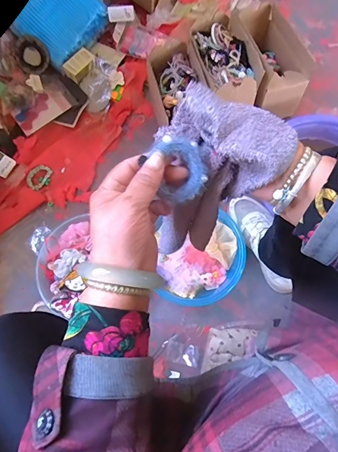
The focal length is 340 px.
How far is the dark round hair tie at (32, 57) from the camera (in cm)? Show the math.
Opposite edges: (29, 35), (29, 74)
True size ≈ 10.2 cm
Apparent size = 74 - 35 = 39 px
Distance from the camera = focal length · true size / apparent size = 340 · 10.2 / 39 = 88.9 cm
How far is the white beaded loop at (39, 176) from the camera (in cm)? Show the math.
Opposite edges: (25, 177), (51, 177)
True size ≈ 6.5 cm
Apparent size = 51 - 25 = 26 px
Distance from the camera = focal length · true size / apparent size = 340 · 6.5 / 26 = 85.0 cm
